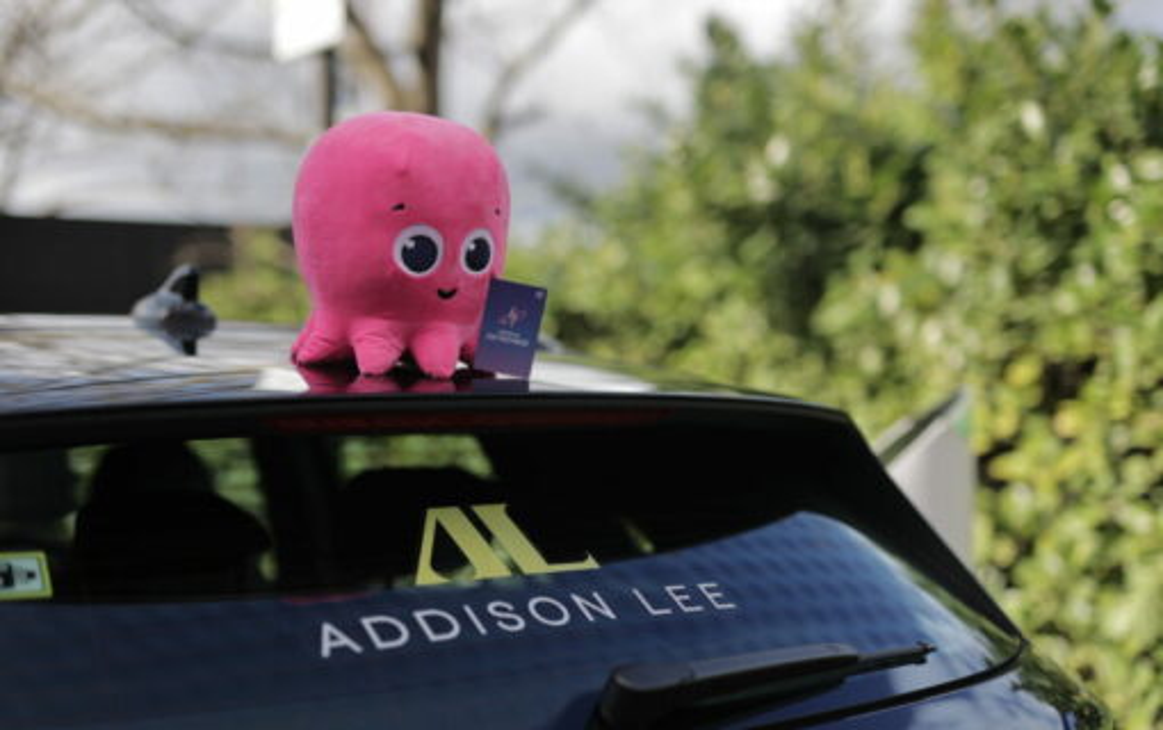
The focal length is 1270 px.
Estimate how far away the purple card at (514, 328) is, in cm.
207.6
